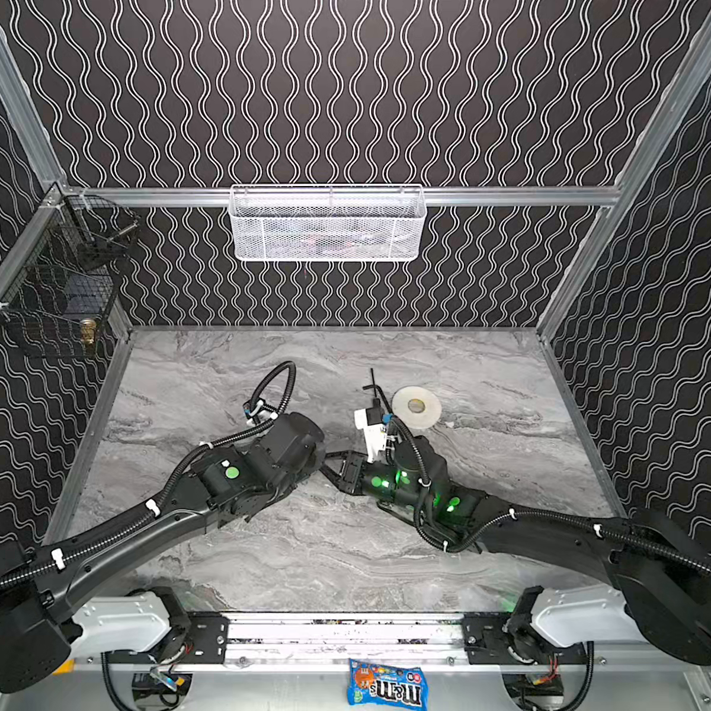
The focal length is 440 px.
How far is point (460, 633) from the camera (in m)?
0.775
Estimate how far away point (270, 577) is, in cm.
82.7
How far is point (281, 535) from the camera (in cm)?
87.4
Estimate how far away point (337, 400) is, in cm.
107.5
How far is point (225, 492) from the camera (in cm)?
50.1
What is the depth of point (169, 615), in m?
0.647
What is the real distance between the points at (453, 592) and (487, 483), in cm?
24.3
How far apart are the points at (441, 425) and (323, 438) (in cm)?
53.6
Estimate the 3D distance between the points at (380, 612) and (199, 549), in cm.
35.8
